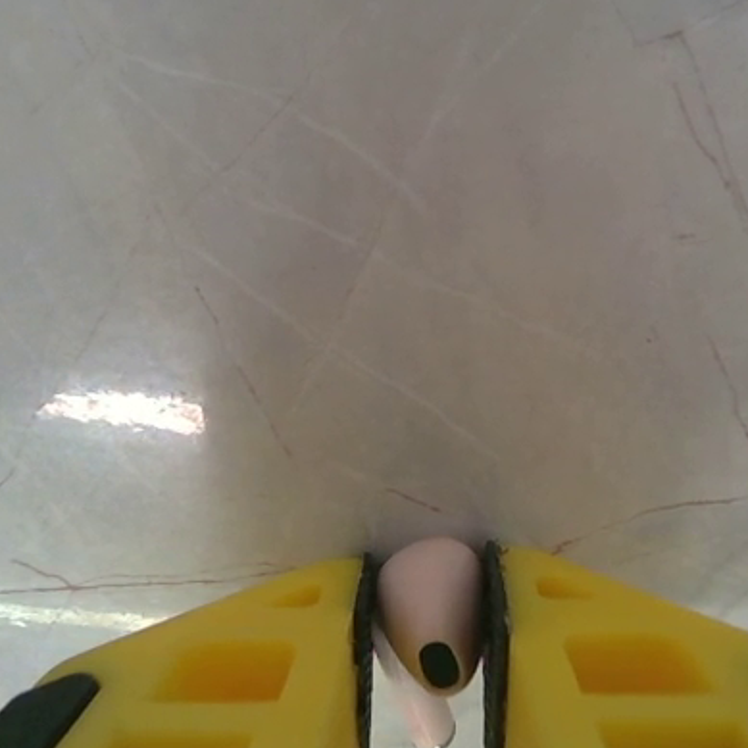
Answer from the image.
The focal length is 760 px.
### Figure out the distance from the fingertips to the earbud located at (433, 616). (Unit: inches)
Roughly 0.4 inches.

